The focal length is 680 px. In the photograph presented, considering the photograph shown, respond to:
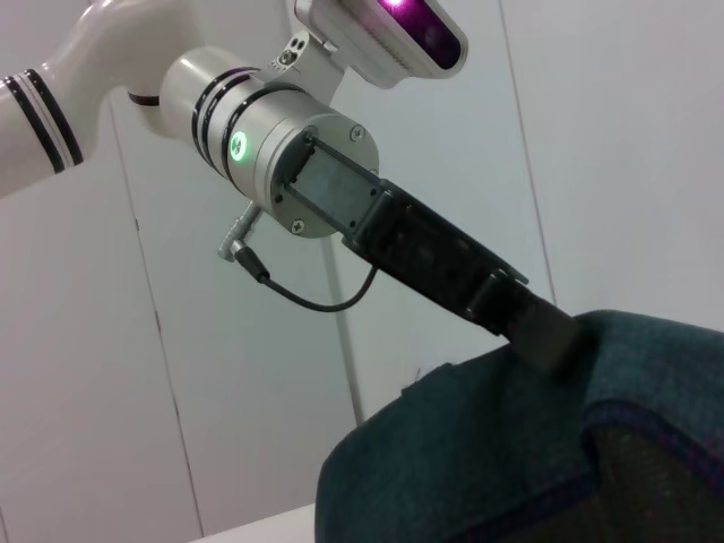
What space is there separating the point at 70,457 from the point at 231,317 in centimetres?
46.5

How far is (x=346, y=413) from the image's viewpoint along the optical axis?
175.7cm

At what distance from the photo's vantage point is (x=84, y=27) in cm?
39.3

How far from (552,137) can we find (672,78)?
0.14 meters

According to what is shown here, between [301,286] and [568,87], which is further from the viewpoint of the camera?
[301,286]

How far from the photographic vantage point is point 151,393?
1603mm

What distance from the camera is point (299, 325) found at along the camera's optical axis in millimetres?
1723

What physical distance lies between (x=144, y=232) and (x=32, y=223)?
9.24 inches

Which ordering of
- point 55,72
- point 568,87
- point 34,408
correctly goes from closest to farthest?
point 55,72 → point 568,87 → point 34,408

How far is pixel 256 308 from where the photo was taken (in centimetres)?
168.9

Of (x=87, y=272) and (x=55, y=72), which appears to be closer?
(x=55, y=72)

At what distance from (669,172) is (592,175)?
3.16 inches

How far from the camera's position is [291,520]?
711 mm

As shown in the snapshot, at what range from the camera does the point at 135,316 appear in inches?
62.88

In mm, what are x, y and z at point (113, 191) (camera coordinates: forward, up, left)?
(1598, 192, 593)

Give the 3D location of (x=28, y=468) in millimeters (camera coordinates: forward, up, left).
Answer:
(1508, -425, 744)

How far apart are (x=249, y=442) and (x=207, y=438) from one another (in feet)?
0.33

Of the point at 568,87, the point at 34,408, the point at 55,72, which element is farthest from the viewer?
the point at 34,408

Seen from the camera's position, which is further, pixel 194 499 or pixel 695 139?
pixel 194 499

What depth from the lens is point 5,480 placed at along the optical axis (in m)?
1.49

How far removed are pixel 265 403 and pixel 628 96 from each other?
1.35m

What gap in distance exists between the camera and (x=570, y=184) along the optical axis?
583 millimetres

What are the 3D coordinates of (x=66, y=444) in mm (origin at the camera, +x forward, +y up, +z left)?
(1537, -377, 675)
